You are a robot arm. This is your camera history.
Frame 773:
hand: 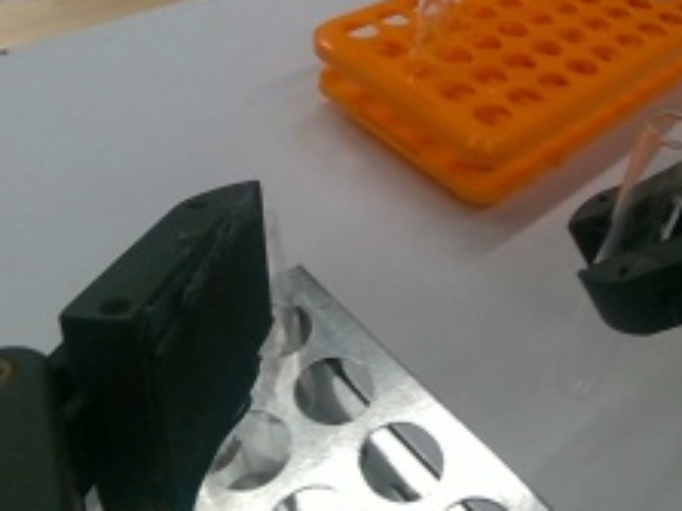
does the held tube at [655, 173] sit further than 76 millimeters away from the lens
yes
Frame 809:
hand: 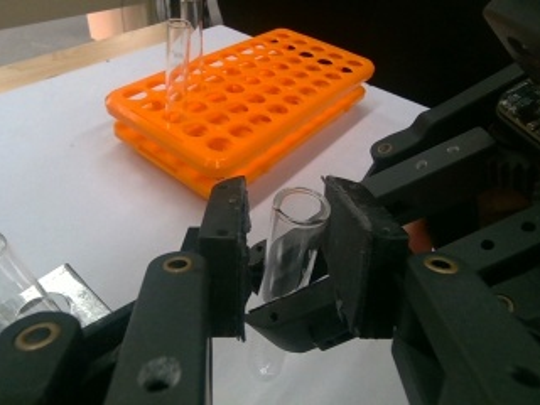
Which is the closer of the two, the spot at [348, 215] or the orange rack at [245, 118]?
the spot at [348, 215]
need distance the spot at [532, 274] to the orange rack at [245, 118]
Close to 215 millimeters.
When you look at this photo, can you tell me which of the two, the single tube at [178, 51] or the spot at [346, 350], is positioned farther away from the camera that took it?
I'd go with the single tube at [178, 51].
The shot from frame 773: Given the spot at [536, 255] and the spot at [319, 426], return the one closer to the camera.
The spot at [319, 426], by the look of it.
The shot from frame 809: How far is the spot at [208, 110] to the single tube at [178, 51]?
About 50 millimeters apart.
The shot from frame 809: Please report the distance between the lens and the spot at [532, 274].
Depth: 87 millimeters.
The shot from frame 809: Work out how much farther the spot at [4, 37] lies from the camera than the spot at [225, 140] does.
The gap is 1654 millimeters.
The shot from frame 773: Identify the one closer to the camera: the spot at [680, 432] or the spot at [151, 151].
Pretty sure it's the spot at [680, 432].
